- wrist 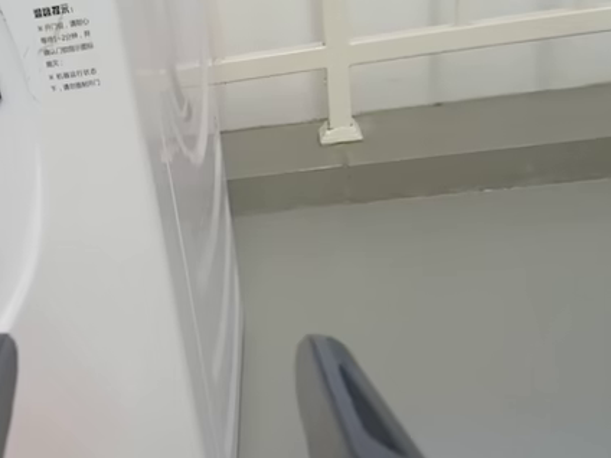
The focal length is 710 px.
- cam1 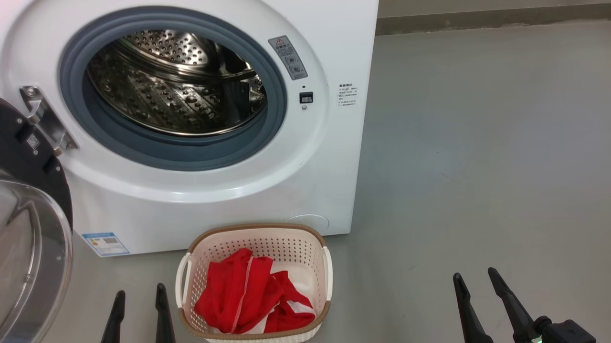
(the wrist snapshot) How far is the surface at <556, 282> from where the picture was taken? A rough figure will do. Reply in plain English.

The camera's distance to the surface at <556, 282> comes out to 39 in.

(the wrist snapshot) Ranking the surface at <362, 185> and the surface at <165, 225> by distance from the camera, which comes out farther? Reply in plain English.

Seen from the camera, of the surface at <362, 185> and the surface at <165, 225> the further one is the surface at <362, 185>.

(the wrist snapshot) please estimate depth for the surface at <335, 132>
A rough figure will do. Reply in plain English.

The surface at <335, 132> is at a depth of 47 in.

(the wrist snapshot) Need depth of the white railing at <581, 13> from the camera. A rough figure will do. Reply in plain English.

Relative to the camera, the white railing at <581, 13> sits at a depth of 46 in.

